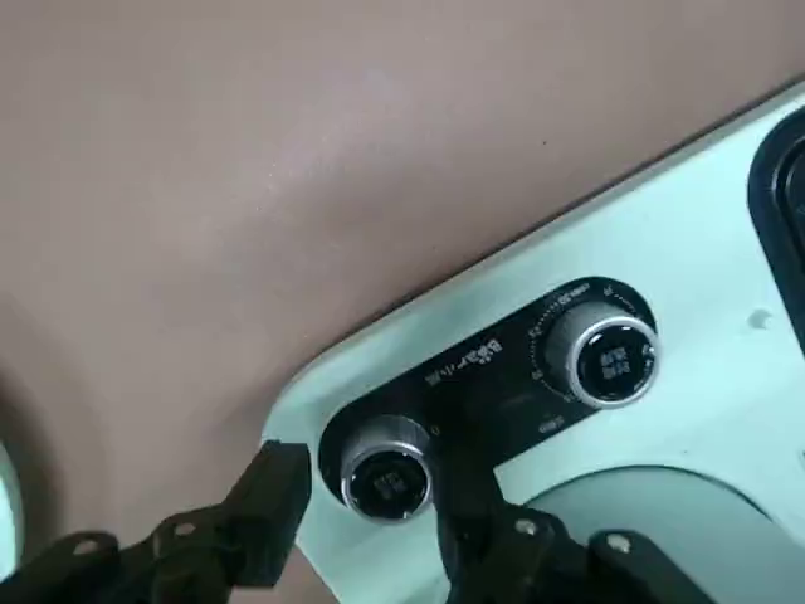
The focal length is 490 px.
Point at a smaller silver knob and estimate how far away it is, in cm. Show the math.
Location: (601, 351)
Endpoints: (564, 313), (644, 393)
Apparent size = √((644 − 564)² + (393 − 313)²) = 113 px
True size ≈ 3.7 cm
Depth = focal length × true size / apparent size = 490 × 3.7 / 113 = 16.0 cm
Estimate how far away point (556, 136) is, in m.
0.213
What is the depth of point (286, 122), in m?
0.207
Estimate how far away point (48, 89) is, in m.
0.199
